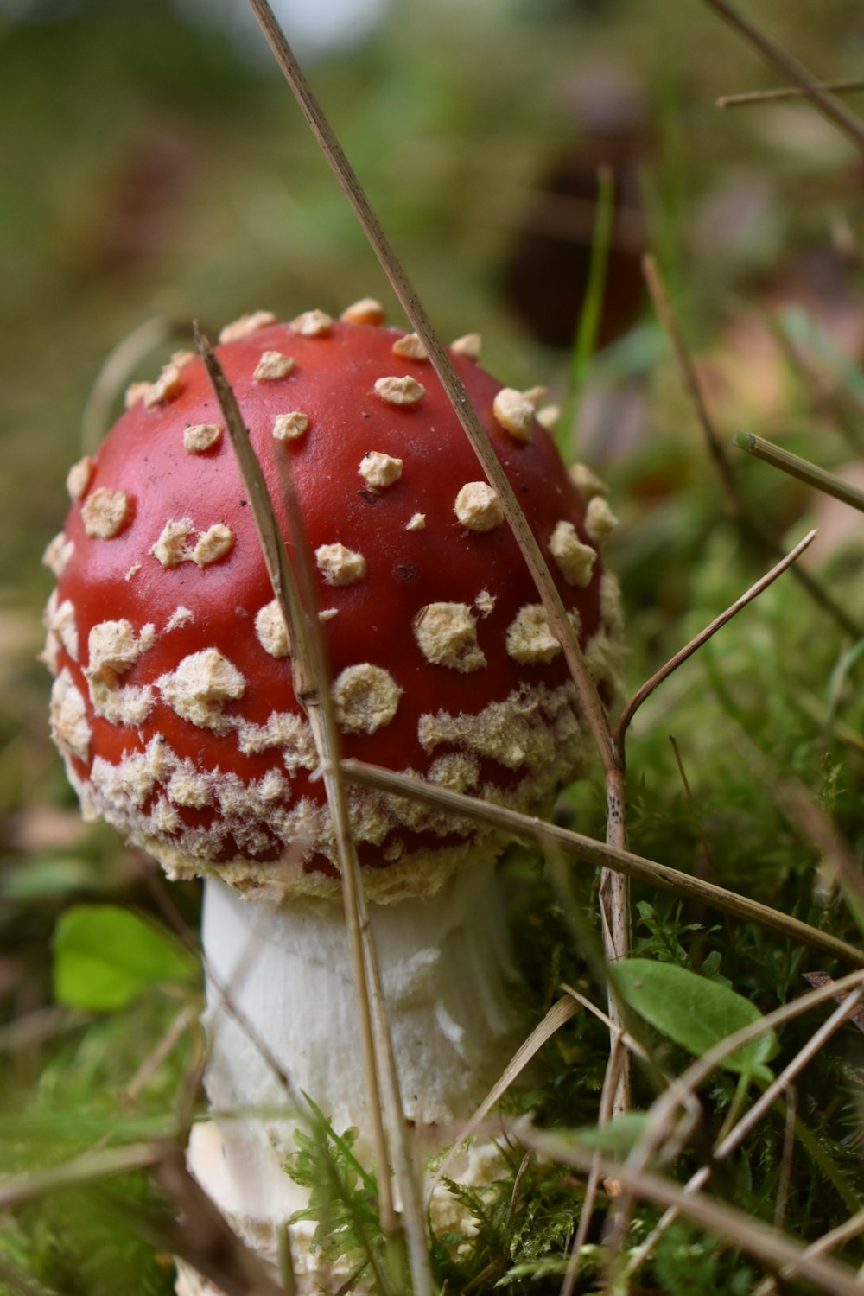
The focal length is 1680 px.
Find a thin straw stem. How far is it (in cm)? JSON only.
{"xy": [313, 710], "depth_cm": 17.0}
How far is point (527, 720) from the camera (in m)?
0.181
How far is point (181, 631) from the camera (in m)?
0.177
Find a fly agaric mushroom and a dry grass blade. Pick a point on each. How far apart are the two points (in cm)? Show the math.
Fly agaric mushroom: pixel (394, 674), depth ≈ 17.5 cm
Dry grass blade: pixel (339, 808), depth ≈ 16.1 cm
Offset across the image ≈ 1.4 cm
Depth offset = 17.5 - 16.1 = 1.4 cm
Distance = √(offset across the image² + depth offset²) = √(1.4² + 1.4²) = 2.0 cm
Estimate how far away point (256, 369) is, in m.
0.189
